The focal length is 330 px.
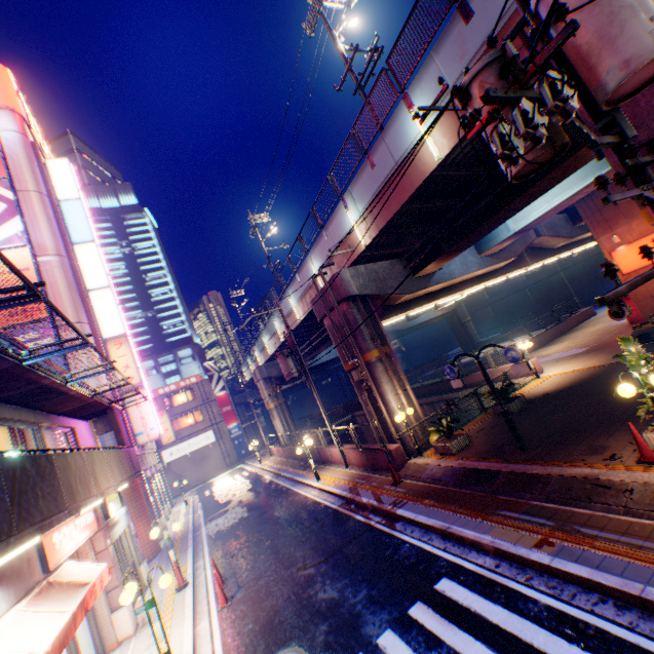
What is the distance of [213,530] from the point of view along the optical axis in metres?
18.0

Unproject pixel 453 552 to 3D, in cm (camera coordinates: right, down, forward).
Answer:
(294, 525, 762)

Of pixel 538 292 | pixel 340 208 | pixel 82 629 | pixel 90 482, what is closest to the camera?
pixel 90 482

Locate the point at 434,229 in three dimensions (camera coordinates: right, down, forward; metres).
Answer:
(4.90, -4.43, 14.92)

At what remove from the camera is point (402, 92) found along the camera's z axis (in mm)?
10579

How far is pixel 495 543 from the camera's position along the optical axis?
6.99 m

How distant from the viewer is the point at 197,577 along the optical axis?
496 inches

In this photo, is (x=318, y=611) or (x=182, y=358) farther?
(x=182, y=358)

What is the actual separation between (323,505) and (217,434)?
105 feet

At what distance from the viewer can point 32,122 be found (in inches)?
928

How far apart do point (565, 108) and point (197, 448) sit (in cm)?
4567

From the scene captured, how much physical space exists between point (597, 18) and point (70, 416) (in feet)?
54.5

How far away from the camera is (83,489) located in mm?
7078

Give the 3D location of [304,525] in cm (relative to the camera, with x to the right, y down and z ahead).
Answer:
(-90, 792, 1311)

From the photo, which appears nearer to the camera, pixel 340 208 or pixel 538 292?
pixel 340 208

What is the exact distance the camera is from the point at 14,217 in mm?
18639

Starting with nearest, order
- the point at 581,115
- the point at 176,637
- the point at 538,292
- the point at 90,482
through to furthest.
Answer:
1. the point at 581,115
2. the point at 90,482
3. the point at 176,637
4. the point at 538,292

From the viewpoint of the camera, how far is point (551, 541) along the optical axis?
20.8ft

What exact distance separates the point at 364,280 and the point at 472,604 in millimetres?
12596

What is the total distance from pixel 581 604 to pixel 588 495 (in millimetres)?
2611

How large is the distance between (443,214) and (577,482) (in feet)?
36.9

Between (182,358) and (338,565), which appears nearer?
(338,565)

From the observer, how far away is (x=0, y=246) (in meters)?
17.9
